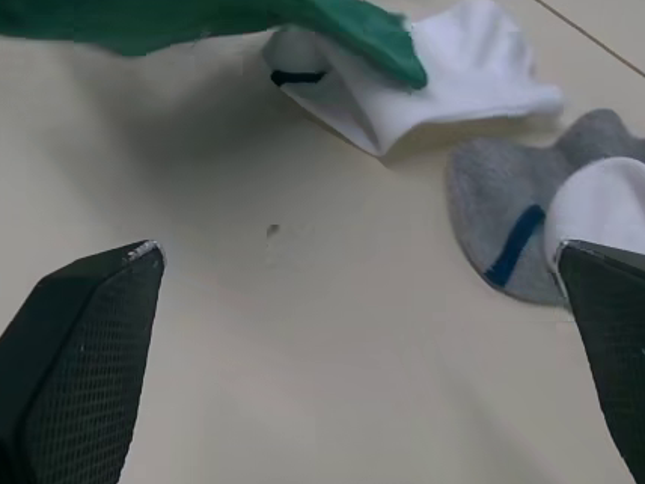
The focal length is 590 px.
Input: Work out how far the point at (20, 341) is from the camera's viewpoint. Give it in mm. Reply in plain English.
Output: Estimated at 66 mm.
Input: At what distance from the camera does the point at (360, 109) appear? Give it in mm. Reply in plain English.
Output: Looks like 276 mm.
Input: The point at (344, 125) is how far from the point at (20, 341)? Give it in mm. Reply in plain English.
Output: approx 220 mm
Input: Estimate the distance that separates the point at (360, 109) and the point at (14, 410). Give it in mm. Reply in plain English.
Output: ~237 mm
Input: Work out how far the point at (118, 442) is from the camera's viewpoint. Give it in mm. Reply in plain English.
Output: Its depth is about 81 mm.
